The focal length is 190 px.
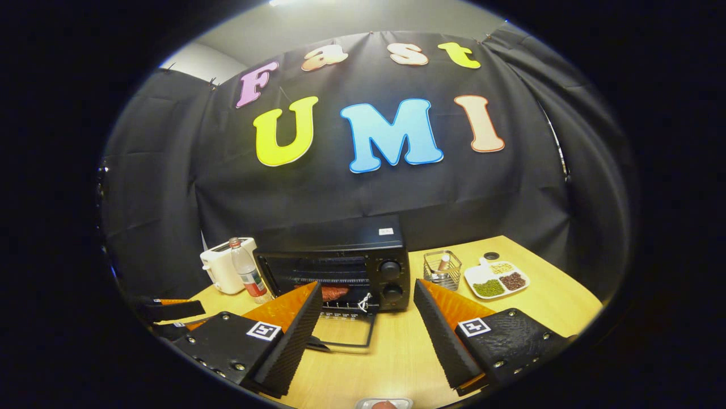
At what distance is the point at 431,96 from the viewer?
0.563 m

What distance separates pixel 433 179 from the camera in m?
0.608

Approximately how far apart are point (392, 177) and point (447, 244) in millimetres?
353

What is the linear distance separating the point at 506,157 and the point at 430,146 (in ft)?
1.123

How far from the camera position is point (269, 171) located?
0.668m

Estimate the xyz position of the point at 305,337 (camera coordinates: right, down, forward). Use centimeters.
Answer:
(-3.7, 9.2, 8.4)

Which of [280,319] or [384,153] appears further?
[384,153]

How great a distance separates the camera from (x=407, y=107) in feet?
1.905

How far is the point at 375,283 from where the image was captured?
1.044 ft

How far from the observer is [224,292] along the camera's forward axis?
41.3 cm

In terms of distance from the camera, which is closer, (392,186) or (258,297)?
(258,297)

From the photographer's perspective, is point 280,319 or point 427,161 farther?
point 427,161

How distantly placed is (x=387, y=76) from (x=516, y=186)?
745 millimetres

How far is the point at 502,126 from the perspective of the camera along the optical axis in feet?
1.744

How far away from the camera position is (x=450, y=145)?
58.3cm

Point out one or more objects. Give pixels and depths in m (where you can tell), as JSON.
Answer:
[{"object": "oven", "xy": [334, 261]}, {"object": "wire basket", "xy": [443, 270]}, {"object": "meat", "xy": [336, 292], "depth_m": 0.354}]

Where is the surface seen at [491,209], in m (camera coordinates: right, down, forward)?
(0.494, 0.003, 0.587)

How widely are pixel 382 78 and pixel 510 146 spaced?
628mm
